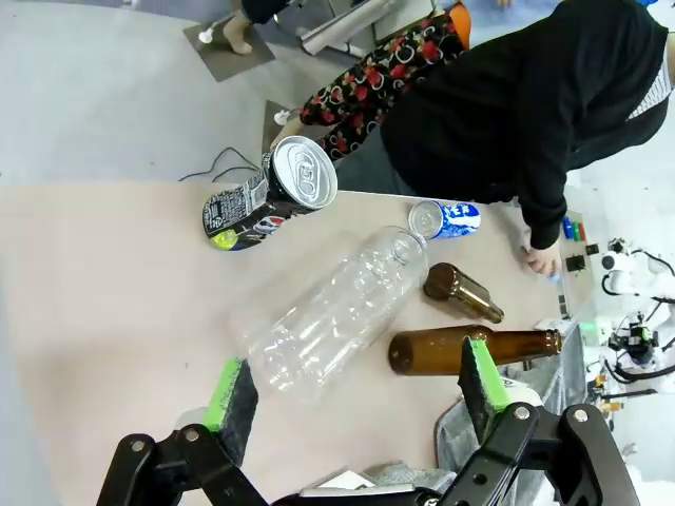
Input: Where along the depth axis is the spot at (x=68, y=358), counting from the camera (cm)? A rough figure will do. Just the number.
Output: 21
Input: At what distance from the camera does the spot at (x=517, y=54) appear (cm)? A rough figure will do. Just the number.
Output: 58
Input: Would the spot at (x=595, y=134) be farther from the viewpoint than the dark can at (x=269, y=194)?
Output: Yes.
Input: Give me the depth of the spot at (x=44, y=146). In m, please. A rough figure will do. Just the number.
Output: 0.88
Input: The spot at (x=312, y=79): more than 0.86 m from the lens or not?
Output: Yes.
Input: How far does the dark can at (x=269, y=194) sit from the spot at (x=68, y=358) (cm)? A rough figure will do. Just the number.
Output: 18
